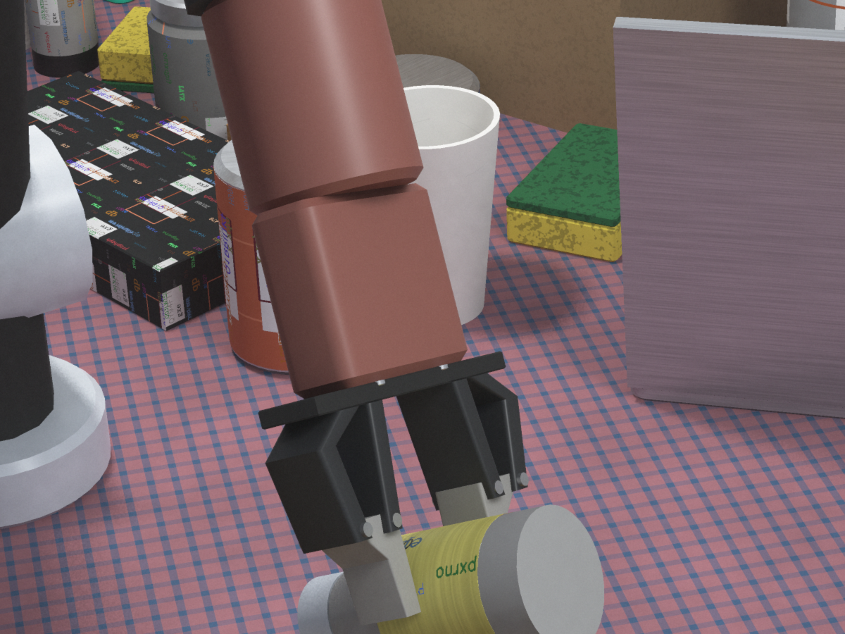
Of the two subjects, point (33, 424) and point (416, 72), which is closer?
point (33, 424)

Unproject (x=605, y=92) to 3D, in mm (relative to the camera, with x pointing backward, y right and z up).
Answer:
(-1473, 107, 131)

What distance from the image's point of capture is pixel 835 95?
43.27 inches

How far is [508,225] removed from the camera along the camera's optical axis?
4.538 feet

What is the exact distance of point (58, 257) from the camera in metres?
1.132

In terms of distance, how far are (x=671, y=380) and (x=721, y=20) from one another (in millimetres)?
379

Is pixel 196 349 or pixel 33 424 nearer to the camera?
pixel 33 424

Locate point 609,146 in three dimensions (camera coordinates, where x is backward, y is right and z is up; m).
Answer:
(-1.424, 0.106, 0.096)

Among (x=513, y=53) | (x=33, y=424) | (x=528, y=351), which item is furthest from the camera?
(x=513, y=53)

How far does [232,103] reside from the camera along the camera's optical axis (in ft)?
2.604

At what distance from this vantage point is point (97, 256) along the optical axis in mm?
1344

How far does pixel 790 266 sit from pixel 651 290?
69mm

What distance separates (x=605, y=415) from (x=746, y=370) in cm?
7.3

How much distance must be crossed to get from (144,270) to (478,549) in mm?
575

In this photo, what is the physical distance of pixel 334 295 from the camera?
0.774 meters

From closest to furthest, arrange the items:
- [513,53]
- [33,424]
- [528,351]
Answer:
[33,424] → [528,351] → [513,53]

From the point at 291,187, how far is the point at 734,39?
36.6 centimetres

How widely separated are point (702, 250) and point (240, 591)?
266mm

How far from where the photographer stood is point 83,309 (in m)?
1.345

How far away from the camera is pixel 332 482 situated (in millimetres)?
757

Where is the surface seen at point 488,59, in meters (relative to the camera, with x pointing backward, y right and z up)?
(-1.519, 0.040, 0.155)

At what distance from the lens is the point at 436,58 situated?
152.0 centimetres
